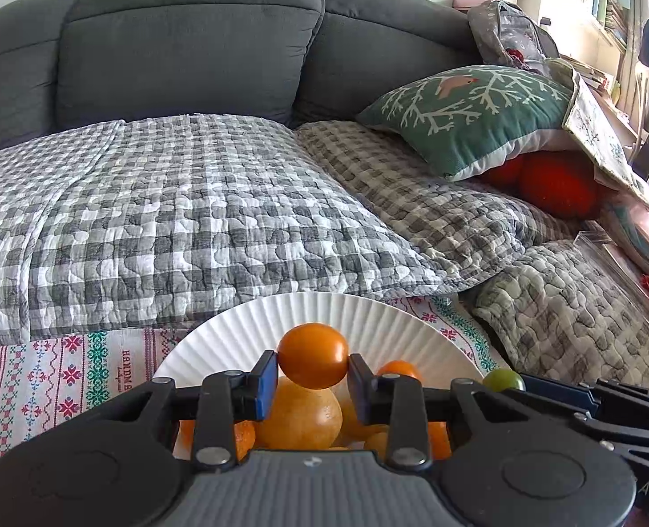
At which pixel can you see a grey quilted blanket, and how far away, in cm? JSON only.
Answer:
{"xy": [580, 308], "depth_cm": 24.1}

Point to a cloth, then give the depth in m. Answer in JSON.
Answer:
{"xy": [55, 380], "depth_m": 0.173}

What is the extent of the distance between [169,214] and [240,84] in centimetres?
46.4

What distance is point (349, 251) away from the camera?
28.5cm

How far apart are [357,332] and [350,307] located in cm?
2.0

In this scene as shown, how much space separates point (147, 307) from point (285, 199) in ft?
0.54

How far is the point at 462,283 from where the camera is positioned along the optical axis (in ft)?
0.96

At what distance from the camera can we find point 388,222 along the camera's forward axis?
1.286ft

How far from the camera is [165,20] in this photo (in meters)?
0.49

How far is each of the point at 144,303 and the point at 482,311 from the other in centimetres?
29.1

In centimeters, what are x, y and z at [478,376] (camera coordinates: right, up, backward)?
(10.4, -7.4, -19.5)

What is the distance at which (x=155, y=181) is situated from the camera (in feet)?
1.03

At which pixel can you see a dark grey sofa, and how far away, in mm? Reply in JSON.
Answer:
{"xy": [179, 46], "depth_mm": 517}

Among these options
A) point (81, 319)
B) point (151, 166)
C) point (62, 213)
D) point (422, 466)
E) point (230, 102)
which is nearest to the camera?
point (422, 466)

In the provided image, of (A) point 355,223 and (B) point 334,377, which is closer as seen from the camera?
(B) point 334,377

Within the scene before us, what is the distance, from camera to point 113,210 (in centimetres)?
26.0

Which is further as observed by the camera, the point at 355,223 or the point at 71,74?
the point at 71,74

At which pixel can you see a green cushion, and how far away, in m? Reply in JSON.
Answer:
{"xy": [469, 108], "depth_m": 0.376}

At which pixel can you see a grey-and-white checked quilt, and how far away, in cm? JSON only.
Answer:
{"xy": [166, 219], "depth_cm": 25.9}

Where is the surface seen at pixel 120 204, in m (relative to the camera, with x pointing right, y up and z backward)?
(-0.191, 0.058, -0.266)

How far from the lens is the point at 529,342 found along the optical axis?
0.842ft

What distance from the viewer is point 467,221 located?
337mm

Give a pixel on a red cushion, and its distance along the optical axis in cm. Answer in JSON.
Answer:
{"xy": [553, 184], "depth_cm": 40.2}
